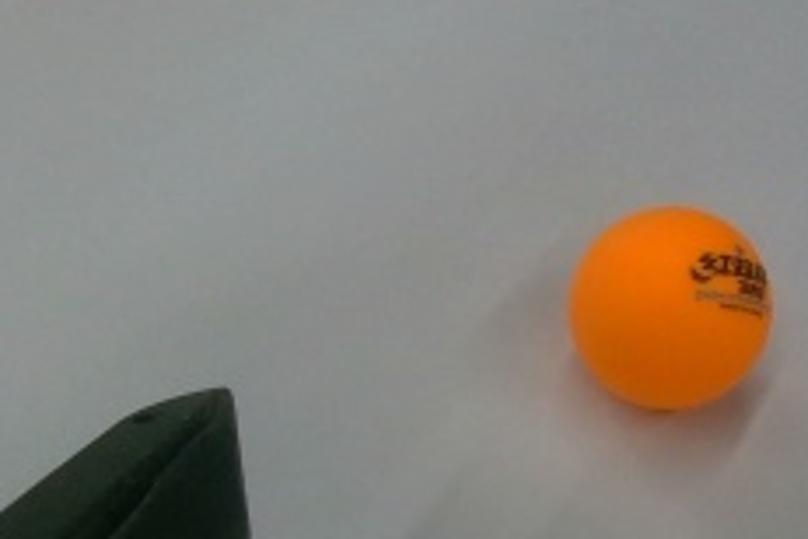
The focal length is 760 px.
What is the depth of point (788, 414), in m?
0.164
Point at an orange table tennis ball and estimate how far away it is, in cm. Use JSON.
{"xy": [673, 295], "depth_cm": 13.4}
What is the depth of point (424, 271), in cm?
18.3
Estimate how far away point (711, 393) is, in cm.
14.5
